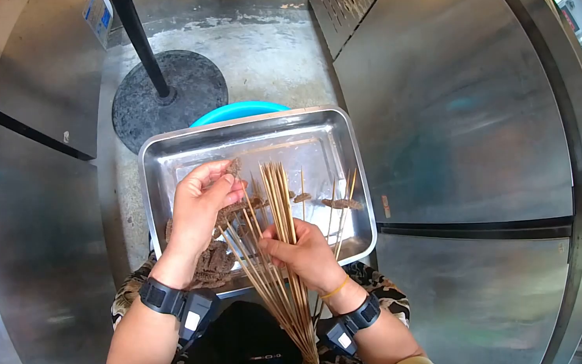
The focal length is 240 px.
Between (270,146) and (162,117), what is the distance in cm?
45.4

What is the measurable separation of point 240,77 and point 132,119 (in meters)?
0.412

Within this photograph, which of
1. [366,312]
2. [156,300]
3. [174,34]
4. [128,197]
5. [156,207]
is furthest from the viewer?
[174,34]

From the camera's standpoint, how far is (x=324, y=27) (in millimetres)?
776

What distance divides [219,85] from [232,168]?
0.559m

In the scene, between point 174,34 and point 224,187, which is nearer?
point 224,187

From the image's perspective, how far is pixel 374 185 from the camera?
0.698 m

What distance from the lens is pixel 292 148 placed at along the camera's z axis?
0.461 m

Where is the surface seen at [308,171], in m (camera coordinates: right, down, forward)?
(0.033, -0.020, 0.464)

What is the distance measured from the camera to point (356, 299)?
0.274 metres

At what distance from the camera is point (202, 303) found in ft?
0.752

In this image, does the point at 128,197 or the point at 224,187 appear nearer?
the point at 224,187

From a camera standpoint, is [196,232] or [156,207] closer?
[196,232]

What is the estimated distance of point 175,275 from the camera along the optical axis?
0.773 feet

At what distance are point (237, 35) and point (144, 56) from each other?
504mm

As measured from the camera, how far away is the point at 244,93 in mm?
805

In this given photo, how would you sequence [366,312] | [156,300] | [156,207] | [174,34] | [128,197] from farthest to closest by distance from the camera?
[174,34] > [128,197] > [156,207] > [366,312] > [156,300]

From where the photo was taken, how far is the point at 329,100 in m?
0.886

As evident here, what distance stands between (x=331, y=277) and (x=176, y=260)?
0.602 feet

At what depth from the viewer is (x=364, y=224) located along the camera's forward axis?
0.446m

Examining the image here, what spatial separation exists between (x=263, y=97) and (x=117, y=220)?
2.190 feet

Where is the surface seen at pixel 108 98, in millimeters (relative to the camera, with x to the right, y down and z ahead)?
(-659, -303, 654)

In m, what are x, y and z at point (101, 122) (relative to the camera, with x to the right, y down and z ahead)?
(-0.665, -0.209, 0.640)
